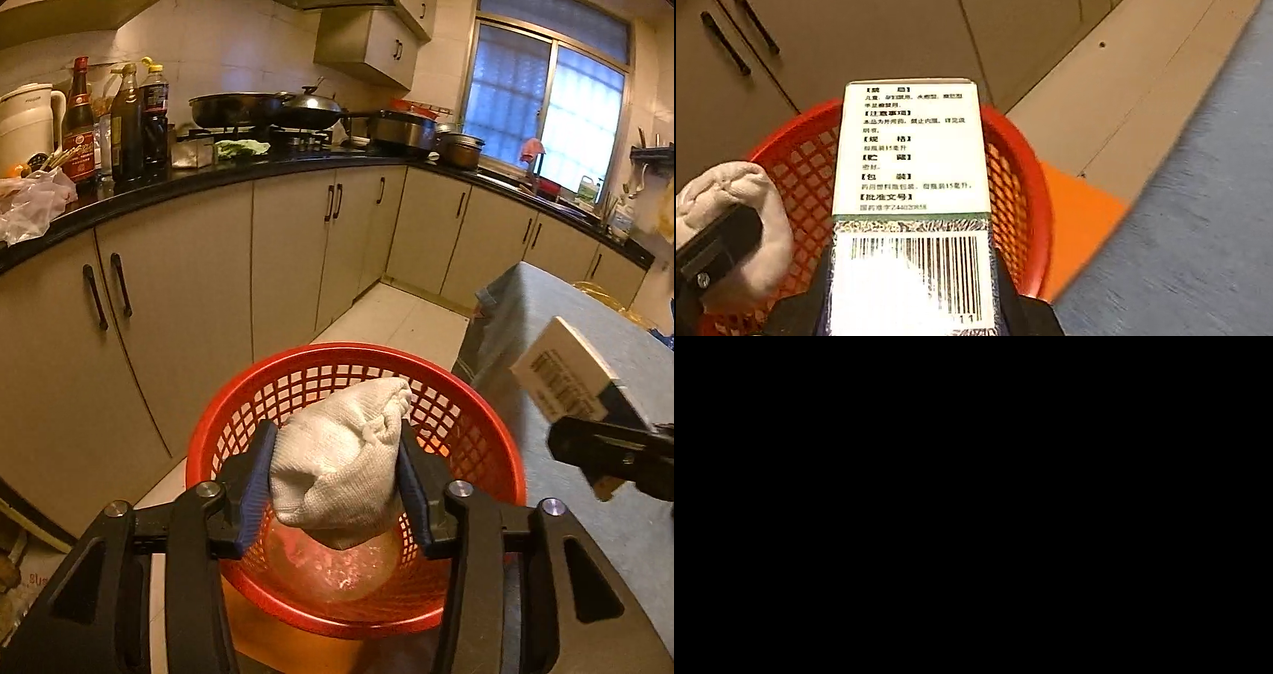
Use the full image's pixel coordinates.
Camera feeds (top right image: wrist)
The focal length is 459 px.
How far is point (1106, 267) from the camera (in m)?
0.171
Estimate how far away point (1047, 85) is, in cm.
119.8
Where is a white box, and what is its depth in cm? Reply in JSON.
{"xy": [911, 222], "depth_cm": 9.3}
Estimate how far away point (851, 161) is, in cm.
10.3
